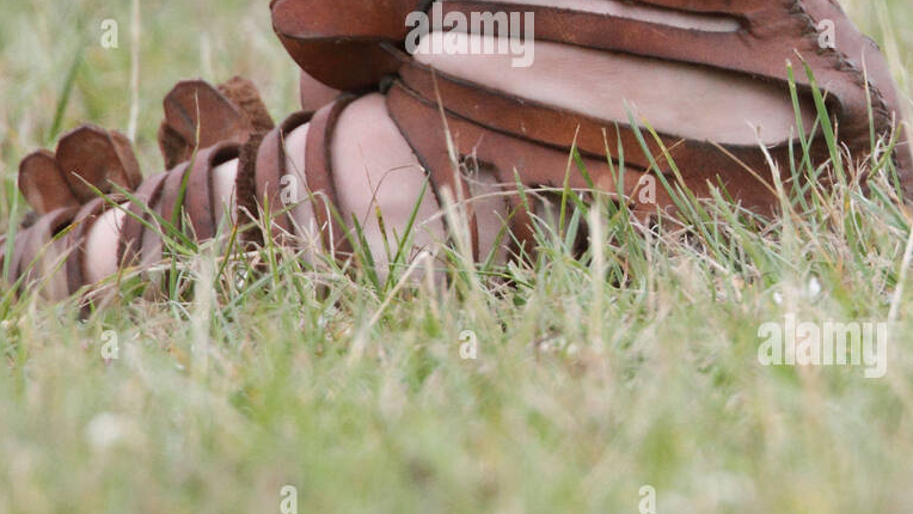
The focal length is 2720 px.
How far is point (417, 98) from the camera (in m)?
0.694
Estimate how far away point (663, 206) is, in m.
0.675
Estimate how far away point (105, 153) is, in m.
0.744
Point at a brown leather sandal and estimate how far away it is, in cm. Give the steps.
Location: (469, 126)
Edge pixels: (18, 172), (841, 10)
Span in the image = √((841 − 18)² + (172 − 10)²) = 839 px
True span ≈ 21.0 cm
Depth = focal length × true span / span in the image = 2720 × 21.0 / 839 = 68.1 cm
